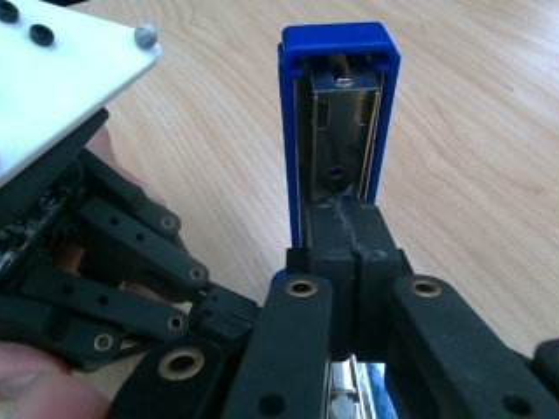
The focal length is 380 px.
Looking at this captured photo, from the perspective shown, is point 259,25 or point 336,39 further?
point 259,25

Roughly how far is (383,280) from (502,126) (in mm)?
224

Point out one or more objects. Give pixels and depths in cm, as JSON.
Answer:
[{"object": "raised lid", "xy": [338, 105], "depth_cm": 8.5}]

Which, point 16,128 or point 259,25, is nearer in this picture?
point 16,128

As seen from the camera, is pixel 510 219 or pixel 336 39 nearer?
pixel 336 39

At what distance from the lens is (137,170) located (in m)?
0.243

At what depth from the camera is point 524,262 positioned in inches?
7.34

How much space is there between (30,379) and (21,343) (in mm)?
10

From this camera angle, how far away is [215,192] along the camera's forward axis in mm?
228

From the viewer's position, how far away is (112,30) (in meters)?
0.097

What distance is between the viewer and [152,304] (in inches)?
4.99

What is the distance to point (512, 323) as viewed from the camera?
0.170m

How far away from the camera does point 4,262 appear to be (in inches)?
4.15

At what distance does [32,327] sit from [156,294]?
0.047 meters

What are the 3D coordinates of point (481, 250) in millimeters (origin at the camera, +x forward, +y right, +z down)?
(192, 107, 22)

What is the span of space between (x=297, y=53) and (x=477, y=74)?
25.1 centimetres

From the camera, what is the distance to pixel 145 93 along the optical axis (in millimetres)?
287

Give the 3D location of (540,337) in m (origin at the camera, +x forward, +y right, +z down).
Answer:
(0.165, 0.120, 0.059)
